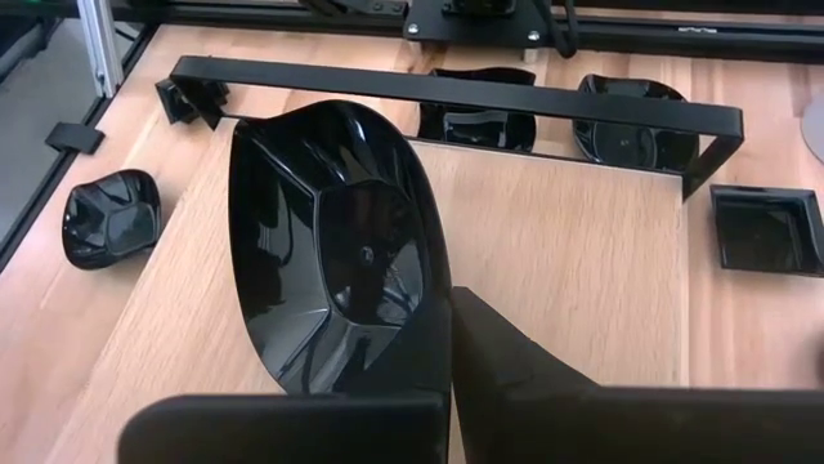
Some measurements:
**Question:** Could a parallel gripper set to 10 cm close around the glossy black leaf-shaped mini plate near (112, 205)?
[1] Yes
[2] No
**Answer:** [1]

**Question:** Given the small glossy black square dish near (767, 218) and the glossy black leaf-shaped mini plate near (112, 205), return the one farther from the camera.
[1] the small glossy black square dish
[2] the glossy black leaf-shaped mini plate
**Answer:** [2]

